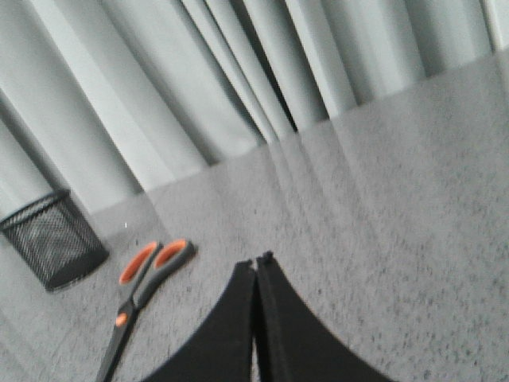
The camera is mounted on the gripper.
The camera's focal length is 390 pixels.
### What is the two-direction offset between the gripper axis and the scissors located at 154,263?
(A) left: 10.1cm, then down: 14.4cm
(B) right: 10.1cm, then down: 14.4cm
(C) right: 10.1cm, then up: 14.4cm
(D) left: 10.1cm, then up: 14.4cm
A

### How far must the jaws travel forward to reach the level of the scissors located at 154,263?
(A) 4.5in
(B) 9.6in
B

